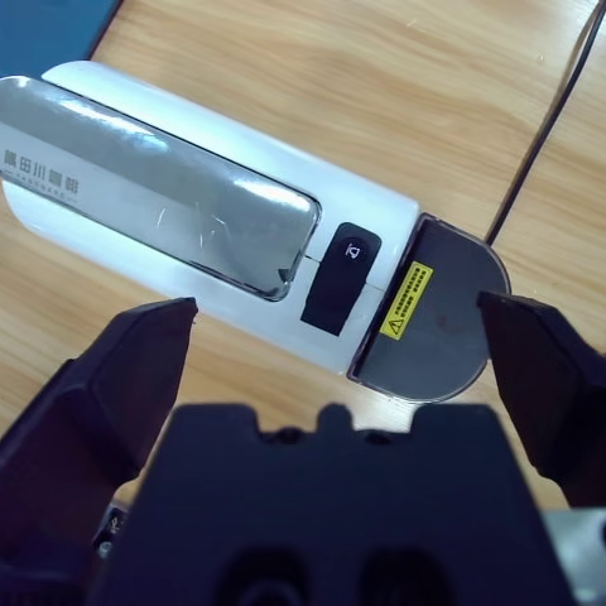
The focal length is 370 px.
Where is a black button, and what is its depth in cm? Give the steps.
Location: (342, 277)
Endpoints: (316, 326), (364, 229)
Size in pixels = √((364 − 316)² + (326 − 229)²) = 108 px
Actual size ≈ 4.8 cm
Depth = focal length × actual size / size in pixels = 370 × 4.8 / 108 = 16.4 cm
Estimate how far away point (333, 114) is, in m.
0.371
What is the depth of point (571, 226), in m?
0.364
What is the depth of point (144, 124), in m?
0.168
